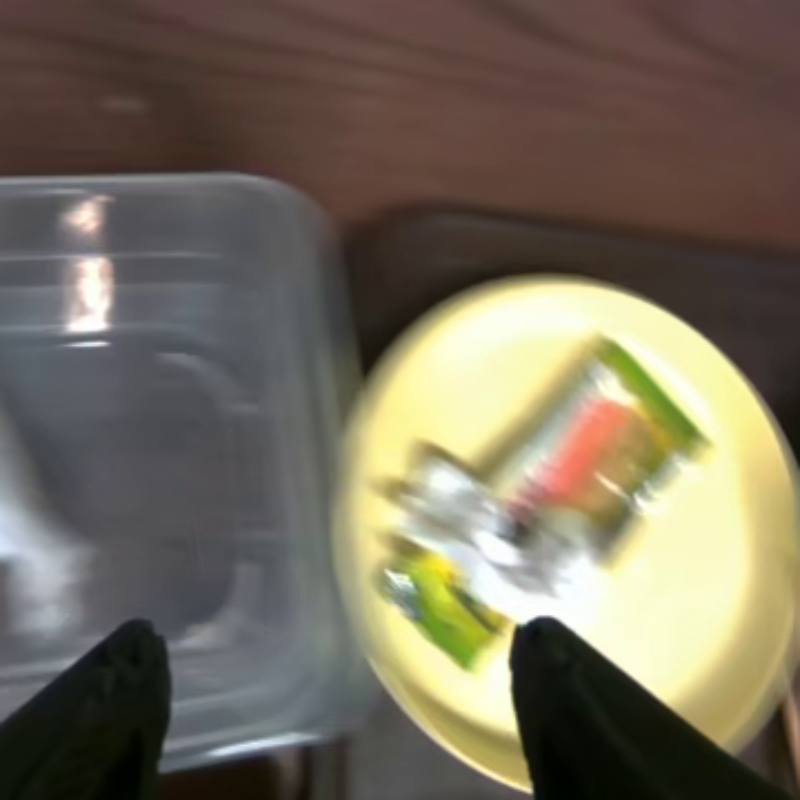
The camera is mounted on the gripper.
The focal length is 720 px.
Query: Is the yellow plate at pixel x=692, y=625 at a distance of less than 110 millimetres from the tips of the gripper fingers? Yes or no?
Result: no
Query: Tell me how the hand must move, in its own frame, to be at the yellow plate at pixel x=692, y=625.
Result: right by 141 millimetres; down by 131 millimetres; forward by 144 millimetres
